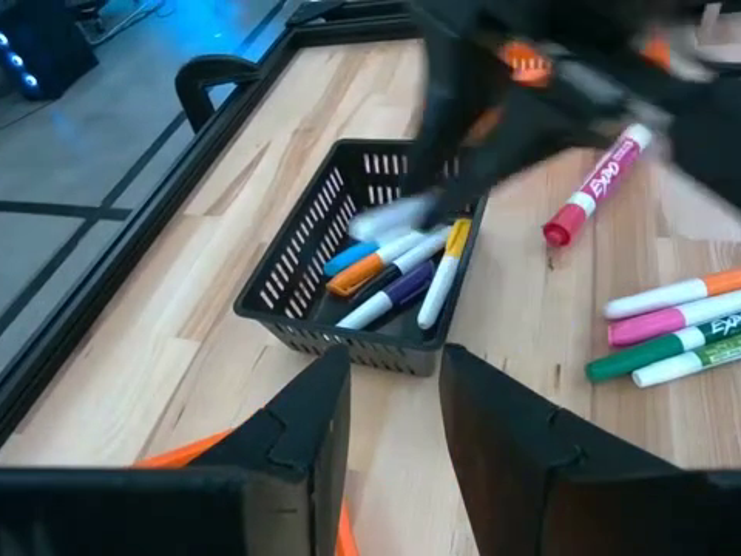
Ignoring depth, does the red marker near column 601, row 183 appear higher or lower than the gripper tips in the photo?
Higher
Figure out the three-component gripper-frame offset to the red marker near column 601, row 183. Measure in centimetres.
Right 14.7 centimeters / up 0.7 centimeters / forward 22.3 centimeters
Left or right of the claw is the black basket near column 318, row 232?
Left
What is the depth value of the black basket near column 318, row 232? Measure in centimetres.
32.1 centimeters
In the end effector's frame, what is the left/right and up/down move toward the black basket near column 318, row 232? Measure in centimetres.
Left 3.2 centimeters / down 2.4 centimeters
